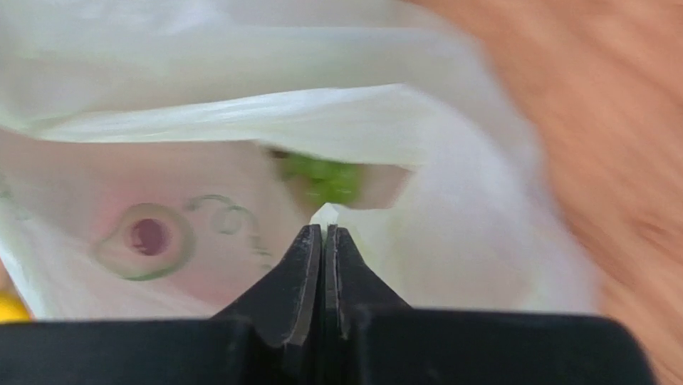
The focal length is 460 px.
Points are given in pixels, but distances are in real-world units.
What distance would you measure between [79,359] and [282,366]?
0.021 m

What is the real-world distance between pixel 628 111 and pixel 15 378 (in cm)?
39.6

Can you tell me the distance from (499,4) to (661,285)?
241mm

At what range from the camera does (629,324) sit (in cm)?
35.3

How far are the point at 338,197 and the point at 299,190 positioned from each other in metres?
0.029

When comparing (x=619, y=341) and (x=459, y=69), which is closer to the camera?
(x=619, y=341)

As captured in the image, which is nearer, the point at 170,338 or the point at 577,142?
the point at 170,338

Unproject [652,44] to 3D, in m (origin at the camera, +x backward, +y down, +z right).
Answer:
(-0.338, -0.108, 0.226)

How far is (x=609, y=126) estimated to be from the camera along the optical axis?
1.129 ft

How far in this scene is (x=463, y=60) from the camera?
13.02 inches

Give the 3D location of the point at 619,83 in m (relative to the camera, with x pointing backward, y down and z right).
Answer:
(-0.341, -0.080, 0.204)

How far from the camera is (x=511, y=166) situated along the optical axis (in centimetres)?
32.5

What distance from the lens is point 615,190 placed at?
13.67 inches

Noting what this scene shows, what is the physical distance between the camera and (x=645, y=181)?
0.345 m

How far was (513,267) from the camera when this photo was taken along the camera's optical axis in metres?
0.327

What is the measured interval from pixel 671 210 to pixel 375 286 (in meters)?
0.344

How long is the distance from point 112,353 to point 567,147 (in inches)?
14.52

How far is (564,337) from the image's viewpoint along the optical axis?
0.033 metres

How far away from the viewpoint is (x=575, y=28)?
341 millimetres

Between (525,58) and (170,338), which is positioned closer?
(170,338)

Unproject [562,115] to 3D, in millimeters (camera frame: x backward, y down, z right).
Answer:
(-346, -57, 164)
